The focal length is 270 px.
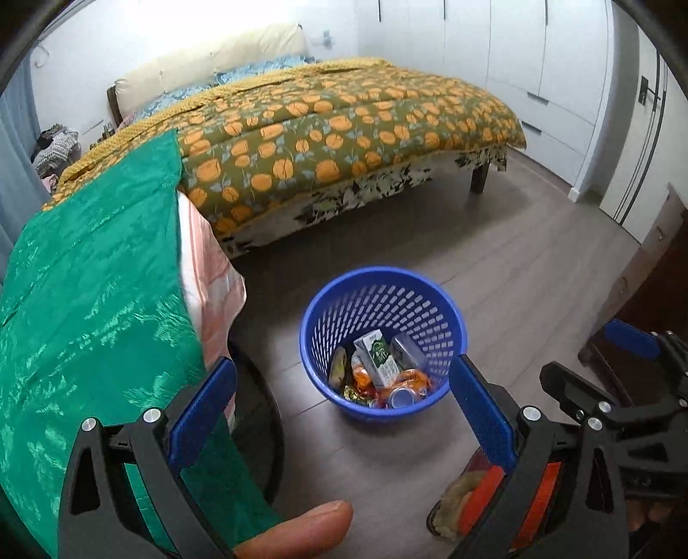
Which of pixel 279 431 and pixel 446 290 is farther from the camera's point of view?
pixel 446 290

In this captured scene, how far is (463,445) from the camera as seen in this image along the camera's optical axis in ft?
1.56

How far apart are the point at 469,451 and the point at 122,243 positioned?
72.6 cm

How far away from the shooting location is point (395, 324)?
55.3cm

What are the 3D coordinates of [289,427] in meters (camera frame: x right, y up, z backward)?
(-0.123, -0.316, -0.530)

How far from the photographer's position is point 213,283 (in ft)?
0.84

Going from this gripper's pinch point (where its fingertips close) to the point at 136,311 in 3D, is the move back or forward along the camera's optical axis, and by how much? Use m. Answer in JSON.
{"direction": "forward", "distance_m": 0.020}

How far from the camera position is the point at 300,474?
1.531 feet

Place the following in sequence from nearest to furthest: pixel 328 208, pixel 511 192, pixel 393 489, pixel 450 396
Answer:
pixel 393 489 < pixel 450 396 < pixel 328 208 < pixel 511 192

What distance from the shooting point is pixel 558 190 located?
3.656 ft

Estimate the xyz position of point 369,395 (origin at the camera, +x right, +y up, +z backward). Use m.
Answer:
(0.052, -0.221, -0.510)

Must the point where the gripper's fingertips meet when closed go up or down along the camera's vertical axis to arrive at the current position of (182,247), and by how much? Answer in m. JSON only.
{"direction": "up", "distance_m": 0.071}

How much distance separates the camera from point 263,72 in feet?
4.52

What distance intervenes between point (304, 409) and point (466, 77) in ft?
6.80

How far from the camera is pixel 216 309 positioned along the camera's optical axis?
0.26 metres

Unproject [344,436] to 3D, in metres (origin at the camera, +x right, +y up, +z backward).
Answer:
(0.001, -0.328, -0.517)

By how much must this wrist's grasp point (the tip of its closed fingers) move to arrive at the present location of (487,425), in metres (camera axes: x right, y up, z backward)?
(0.050, -0.012, 0.059)

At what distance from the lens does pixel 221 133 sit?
438mm

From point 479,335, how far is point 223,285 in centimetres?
62.1

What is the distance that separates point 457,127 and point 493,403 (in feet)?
2.51

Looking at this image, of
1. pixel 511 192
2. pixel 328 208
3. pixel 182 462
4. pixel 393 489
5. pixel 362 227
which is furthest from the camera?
pixel 511 192

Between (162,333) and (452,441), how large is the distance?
23.36 inches

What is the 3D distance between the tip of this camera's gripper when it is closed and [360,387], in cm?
42.6

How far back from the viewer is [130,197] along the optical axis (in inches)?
11.90

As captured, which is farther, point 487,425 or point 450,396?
point 450,396

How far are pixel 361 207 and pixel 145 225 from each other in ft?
2.69

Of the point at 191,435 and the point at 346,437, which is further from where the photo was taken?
the point at 346,437
